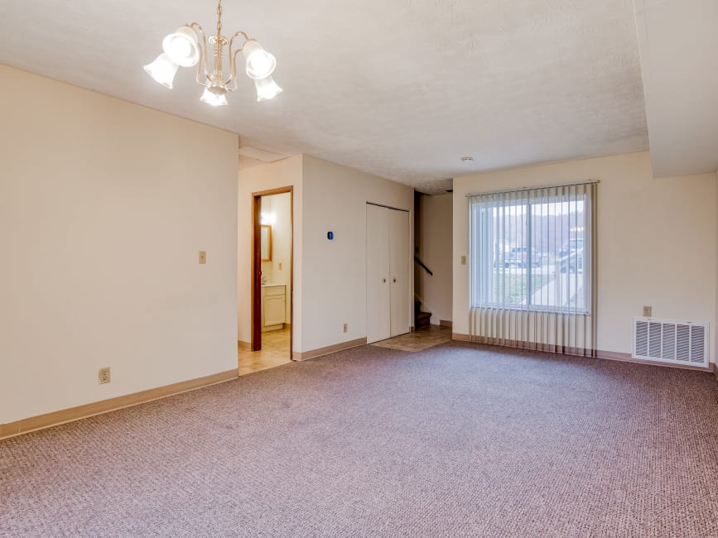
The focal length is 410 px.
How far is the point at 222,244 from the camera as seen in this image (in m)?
4.02

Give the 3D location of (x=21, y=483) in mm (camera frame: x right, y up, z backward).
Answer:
(-1813, -1153, -2129)

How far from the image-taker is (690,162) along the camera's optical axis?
3.97 m

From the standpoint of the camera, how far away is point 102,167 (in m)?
3.14

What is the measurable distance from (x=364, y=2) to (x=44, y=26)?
181cm

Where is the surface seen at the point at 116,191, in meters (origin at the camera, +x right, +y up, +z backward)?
(-1.96, 0.62, -3.22)

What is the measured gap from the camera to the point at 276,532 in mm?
1771

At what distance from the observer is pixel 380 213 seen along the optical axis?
6.16 metres

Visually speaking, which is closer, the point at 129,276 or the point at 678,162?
the point at 129,276

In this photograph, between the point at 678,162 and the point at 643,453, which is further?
the point at 678,162

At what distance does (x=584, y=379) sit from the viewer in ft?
13.6

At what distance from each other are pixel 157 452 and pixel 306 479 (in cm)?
102

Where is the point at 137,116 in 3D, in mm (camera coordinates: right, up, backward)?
(-1860, 1279, -3351)

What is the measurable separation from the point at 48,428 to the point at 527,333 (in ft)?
17.2

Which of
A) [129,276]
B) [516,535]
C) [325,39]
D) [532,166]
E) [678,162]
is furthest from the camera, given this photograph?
[532,166]

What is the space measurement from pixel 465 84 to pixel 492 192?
2999 mm

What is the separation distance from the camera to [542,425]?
3006 millimetres

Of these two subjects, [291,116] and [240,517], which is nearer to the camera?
[240,517]

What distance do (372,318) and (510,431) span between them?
3.23 m

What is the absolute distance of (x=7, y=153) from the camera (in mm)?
2678

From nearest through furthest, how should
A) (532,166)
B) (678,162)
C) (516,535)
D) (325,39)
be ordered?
(516,535)
(325,39)
(678,162)
(532,166)

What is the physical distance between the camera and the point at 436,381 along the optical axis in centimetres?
405

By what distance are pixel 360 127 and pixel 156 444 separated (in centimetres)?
312
